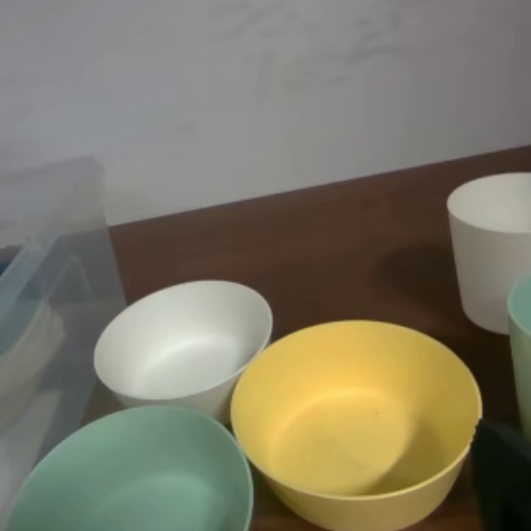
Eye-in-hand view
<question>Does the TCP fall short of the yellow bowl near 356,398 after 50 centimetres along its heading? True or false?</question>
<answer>false</answer>
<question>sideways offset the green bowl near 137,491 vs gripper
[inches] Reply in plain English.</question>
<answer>Seen from the wrist camera, the green bowl near 137,491 is offset from the fingertips by 1.2 inches left.</answer>
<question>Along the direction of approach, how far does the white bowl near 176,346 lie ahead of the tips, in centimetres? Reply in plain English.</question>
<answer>The forward distance from the fingertips along the gripper's pointing direction to the white bowl near 176,346 is 26.7 centimetres.</answer>
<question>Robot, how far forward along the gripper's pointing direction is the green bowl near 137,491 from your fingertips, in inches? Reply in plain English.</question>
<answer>The forward distance from the fingertips along the gripper's pointing direction to the green bowl near 137,491 is 5.7 inches.</answer>
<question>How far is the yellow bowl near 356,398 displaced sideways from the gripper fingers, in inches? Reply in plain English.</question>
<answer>I need to move sideways to line up with the yellow bowl near 356,398, and the move is 3.9 inches right.</answer>
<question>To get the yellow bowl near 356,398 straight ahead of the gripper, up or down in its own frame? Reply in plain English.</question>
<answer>For pointing at the yellow bowl near 356,398, the required vertical shift in the tool frame is down.</answer>
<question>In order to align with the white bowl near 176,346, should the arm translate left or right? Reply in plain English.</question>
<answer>Relative to the end effector, the white bowl near 176,346 falls on the left.</answer>
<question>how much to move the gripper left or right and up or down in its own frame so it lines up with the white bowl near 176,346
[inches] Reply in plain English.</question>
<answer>The sideways and vertical offset from the gripper's axis to the white bowl near 176,346 is 0.5 inches left and 6.1 inches down.</answer>
